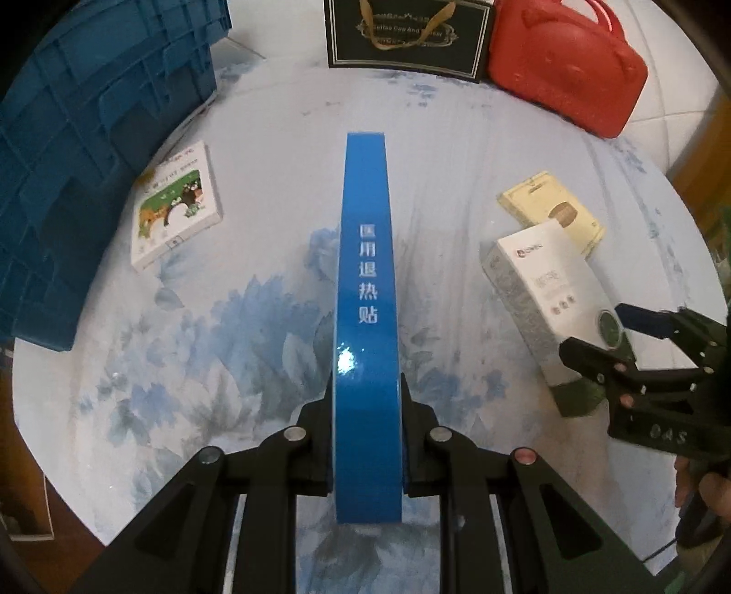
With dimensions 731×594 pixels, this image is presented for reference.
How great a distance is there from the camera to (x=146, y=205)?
23.6cm

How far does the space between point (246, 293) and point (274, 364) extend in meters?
0.061

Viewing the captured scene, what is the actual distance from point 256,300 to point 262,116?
0.924 ft

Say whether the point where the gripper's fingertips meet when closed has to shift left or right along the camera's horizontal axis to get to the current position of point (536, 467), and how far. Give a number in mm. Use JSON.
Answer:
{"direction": "right", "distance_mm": 47}

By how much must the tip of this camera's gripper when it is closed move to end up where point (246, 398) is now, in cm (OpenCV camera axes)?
(-7.9, 2.7, 4.0)

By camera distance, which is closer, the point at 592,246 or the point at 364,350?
the point at 364,350

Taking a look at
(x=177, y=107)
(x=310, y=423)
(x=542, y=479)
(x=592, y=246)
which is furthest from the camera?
(x=177, y=107)

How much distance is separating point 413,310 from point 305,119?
28.1cm

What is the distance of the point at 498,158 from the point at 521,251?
0.166 m

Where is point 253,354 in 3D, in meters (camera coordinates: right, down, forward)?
(-0.077, 0.033, 0.183)

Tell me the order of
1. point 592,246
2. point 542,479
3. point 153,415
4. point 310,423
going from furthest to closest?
1. point 592,246
2. point 153,415
3. point 310,423
4. point 542,479

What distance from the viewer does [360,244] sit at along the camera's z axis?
0.109 m

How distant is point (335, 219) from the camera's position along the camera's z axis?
22.6 cm

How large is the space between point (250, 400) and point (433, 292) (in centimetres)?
14.9

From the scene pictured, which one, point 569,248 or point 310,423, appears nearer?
point 310,423

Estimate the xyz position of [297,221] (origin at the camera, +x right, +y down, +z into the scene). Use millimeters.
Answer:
(-57, -72, 225)

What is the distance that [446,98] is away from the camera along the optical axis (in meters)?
0.324

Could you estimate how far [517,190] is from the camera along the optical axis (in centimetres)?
23.6

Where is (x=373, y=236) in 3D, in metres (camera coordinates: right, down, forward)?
(0.004, -0.028, 0.110)

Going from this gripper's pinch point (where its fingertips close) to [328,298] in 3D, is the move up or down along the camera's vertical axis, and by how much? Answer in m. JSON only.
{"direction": "up", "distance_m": 0.041}

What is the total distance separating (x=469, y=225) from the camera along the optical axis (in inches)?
8.83

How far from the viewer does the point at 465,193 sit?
240 millimetres

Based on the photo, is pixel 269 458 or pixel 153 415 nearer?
pixel 269 458

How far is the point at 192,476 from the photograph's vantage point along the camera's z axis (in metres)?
0.054

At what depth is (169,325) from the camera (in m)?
0.191

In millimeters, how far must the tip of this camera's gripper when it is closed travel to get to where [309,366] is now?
61

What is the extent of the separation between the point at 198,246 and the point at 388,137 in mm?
229
